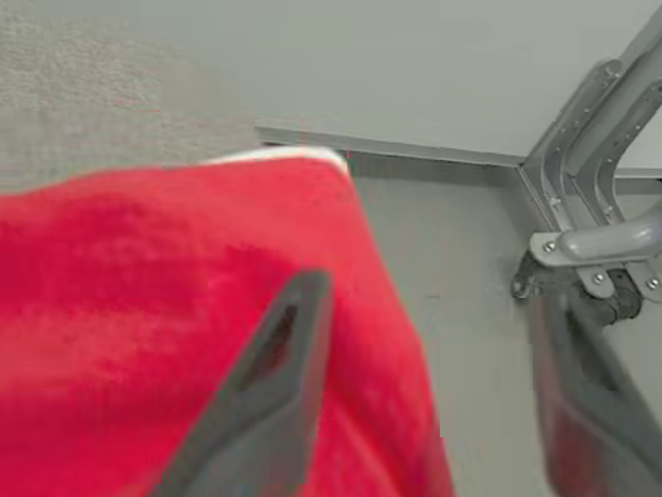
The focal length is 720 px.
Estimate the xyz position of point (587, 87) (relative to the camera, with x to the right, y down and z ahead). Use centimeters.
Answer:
(28.5, -18.1, 76.3)

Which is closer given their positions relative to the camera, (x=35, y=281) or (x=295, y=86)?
(x=35, y=281)

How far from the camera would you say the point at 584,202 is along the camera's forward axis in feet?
2.756

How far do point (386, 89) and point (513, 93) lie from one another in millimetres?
147

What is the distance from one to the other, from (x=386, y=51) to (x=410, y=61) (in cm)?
2.8

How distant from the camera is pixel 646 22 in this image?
0.707m

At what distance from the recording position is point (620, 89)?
762 mm

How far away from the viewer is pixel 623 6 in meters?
0.684

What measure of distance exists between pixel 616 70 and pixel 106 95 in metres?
0.638

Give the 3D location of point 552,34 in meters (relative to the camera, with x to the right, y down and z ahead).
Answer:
(0.222, -0.217, 0.693)

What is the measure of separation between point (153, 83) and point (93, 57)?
0.071ft

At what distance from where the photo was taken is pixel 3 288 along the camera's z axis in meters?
0.171

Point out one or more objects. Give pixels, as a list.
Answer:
- floor (460, 233)

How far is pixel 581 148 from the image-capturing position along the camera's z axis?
32.21 inches

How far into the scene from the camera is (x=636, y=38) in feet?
2.366

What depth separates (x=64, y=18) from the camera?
0.283 metres

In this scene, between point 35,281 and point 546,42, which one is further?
point 546,42
